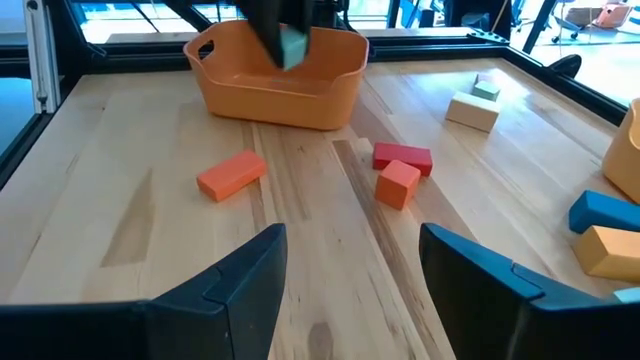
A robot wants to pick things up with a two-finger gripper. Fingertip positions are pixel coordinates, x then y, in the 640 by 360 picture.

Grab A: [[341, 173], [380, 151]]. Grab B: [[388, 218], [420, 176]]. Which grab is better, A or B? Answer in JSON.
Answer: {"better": "B", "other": "misses"}

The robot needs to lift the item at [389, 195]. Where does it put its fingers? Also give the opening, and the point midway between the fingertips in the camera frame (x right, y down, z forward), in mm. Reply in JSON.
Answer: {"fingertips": [[372, 179], [421, 204]], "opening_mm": 52, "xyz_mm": [67, 10, 311]}

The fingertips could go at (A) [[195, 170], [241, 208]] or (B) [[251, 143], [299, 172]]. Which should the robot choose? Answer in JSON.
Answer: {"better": "A", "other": "misses"}

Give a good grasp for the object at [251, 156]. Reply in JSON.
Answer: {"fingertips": [[194, 198], [269, 162]]}

